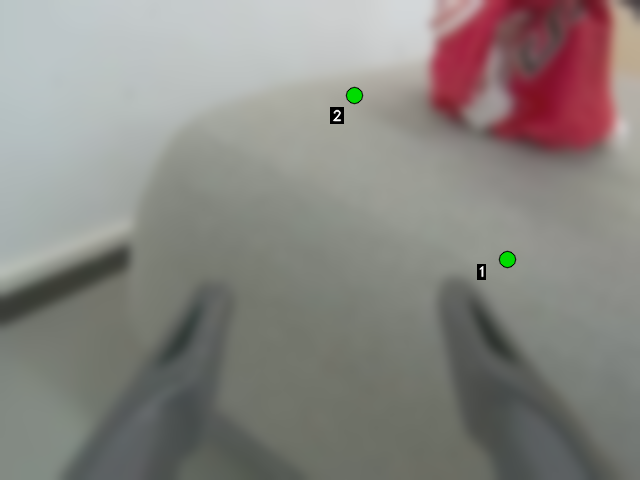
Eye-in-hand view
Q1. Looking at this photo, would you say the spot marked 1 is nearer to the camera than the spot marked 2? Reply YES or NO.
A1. YES.

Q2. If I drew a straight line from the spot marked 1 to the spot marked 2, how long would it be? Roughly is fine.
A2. Around 0.22 metres.

